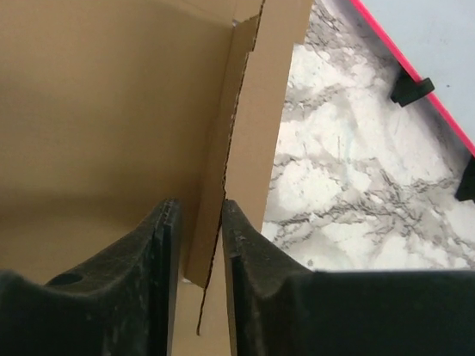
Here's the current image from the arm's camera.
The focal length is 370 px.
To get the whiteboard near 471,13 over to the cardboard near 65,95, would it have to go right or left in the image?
left
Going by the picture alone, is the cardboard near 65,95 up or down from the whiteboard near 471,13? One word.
down
